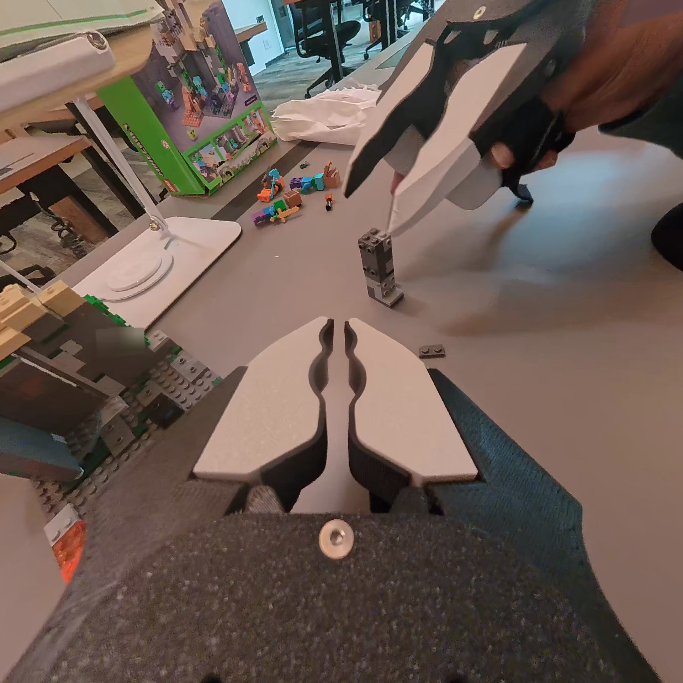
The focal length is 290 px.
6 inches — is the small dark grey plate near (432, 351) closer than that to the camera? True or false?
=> false
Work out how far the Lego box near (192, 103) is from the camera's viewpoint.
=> Close to 15.1 inches.
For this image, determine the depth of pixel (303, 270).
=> I'd estimate 10.9 inches.
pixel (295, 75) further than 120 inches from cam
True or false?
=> true
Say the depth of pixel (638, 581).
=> Roughly 4.5 inches from the viewpoint.
